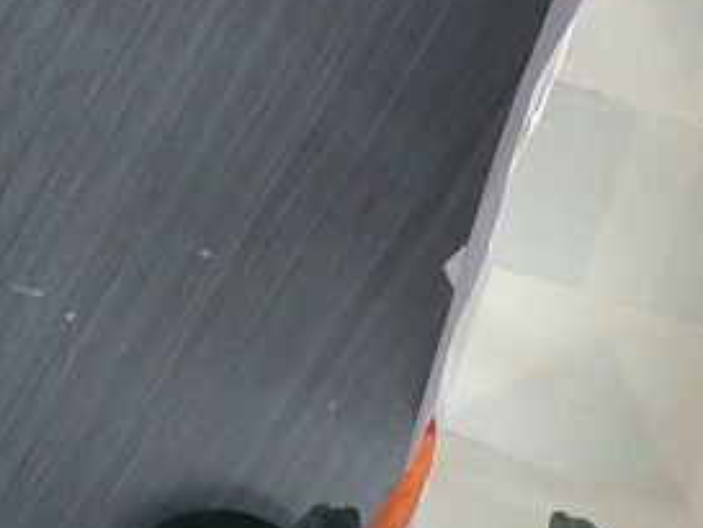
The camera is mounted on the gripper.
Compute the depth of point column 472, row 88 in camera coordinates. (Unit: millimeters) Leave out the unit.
372
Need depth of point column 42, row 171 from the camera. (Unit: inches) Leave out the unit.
15.2
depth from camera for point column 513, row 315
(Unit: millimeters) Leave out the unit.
379
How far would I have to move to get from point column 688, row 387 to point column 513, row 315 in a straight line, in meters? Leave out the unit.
0.076
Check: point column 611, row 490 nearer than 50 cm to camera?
yes
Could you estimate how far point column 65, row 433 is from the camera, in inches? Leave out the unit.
15.6
